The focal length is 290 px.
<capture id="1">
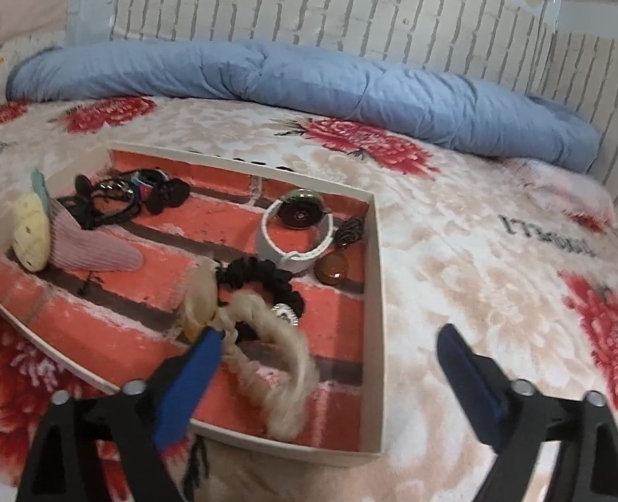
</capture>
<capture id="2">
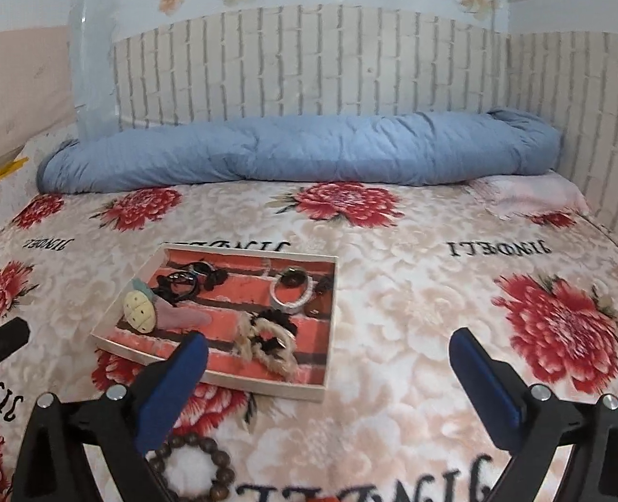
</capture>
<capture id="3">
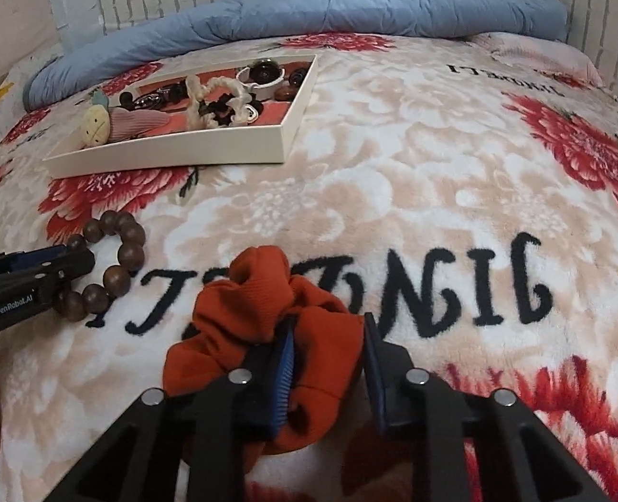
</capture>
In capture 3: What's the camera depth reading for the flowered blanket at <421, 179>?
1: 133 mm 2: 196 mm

2

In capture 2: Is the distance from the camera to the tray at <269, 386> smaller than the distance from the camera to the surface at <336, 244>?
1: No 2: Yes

2

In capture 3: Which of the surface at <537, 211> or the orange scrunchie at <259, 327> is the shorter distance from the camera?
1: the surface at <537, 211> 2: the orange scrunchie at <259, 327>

2

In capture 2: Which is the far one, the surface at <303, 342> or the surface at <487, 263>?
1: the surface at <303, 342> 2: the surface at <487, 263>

2

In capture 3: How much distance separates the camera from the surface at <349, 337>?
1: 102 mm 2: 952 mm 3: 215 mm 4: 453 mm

1

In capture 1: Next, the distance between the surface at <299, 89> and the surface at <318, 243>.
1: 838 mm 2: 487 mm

2

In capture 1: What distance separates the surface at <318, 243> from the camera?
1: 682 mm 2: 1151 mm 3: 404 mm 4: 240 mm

4

